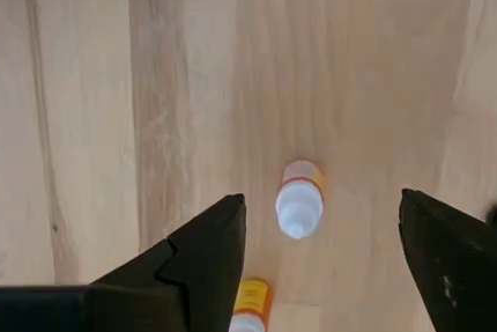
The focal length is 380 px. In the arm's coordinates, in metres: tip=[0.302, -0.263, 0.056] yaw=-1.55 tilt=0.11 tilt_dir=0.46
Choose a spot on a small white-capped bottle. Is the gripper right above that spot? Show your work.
Small white-capped bottle: at (301, 189)
Going straight down, the gripper lands at: (314, 147)
Gap right in the image ≈ -0.006 m
Gap up in the image ≈ -0.007 m
Image right, in the arm's axes = (cos(yaw), sin(yaw)) = (cos(-1.55), sin(-1.55)) = (0.021, -1.000)
Image up, in the arm's axes = (-sin(yaw), cos(yaw)) = (1.000, 0.021)
Move = gap right · image right + gap up · image up = -0.006 · (0.021, -1.000) + (-0.007) · (1.000, 0.021) = (-0.007, 0.006) m
Goal = tip + move = (0.302, -0.263) + (-0.007, 0.006) = (0.295, -0.257) m
Distance to move = √((-0.007)² + 0.006²) = 0.009 m
Lined up (within 0.02 m)? 0.009 < 0.02, so yes
